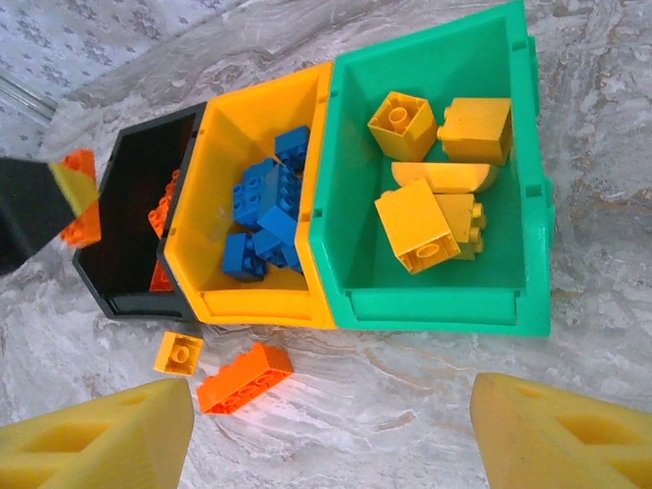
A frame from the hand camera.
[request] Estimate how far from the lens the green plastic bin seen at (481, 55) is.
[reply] 24.6 cm
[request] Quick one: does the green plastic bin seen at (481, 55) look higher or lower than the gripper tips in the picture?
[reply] higher
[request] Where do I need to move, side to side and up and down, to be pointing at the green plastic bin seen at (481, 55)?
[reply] 9.6 cm right / 7.4 cm up
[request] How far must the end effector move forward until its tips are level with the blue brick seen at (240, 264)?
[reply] 20.2 cm
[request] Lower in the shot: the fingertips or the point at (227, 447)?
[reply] the point at (227, 447)
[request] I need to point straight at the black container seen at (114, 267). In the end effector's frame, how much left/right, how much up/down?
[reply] 19.7 cm left / 10.3 cm down
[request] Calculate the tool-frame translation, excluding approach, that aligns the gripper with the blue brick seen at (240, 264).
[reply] 6.7 cm left / 7.2 cm down
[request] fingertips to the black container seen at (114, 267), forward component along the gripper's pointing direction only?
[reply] 25.4 cm
